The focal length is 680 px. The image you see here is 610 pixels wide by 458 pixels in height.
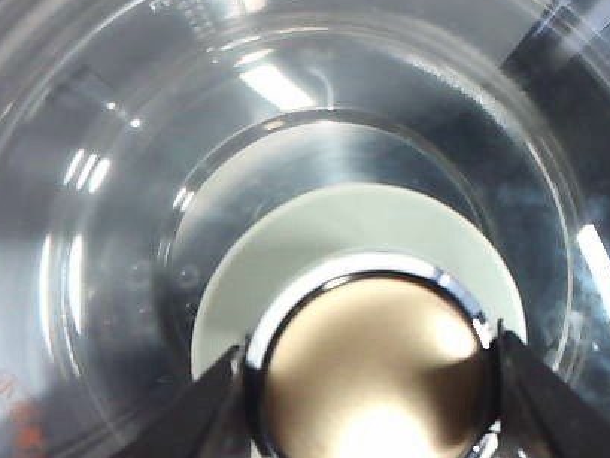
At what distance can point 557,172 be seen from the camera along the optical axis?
21.6cm

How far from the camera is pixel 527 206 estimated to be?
232 mm

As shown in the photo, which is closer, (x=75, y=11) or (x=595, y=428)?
(x=595, y=428)

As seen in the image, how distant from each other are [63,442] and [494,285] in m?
0.124

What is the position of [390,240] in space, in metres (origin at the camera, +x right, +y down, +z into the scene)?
(0.017, 0.002, 0.133)

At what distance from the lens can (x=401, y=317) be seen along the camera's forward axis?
10.5cm

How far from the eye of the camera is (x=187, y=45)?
0.640 ft

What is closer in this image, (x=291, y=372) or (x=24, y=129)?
(x=291, y=372)

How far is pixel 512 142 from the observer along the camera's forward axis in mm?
226

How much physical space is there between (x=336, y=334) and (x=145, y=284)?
0.143 meters

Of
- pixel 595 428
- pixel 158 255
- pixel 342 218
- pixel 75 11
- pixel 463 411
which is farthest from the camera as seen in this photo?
pixel 158 255

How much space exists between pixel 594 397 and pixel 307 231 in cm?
12.9

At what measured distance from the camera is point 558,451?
8.0 cm

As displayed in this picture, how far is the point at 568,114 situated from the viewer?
0.199 meters

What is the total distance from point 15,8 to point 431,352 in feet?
0.417

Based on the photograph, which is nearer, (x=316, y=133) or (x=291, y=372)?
(x=291, y=372)

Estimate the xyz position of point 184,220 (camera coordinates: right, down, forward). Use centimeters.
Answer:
(-4.1, -0.3, 24.0)

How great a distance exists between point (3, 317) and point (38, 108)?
55 millimetres

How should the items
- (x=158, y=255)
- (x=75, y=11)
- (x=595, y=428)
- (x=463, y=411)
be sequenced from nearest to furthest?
(x=595, y=428) → (x=463, y=411) → (x=75, y=11) → (x=158, y=255)

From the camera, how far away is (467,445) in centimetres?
10.4

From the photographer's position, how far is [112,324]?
22.4cm

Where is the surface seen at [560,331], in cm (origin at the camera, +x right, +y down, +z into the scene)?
(8.7, 3.6, 22.7)

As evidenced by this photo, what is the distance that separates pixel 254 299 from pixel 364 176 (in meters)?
0.124
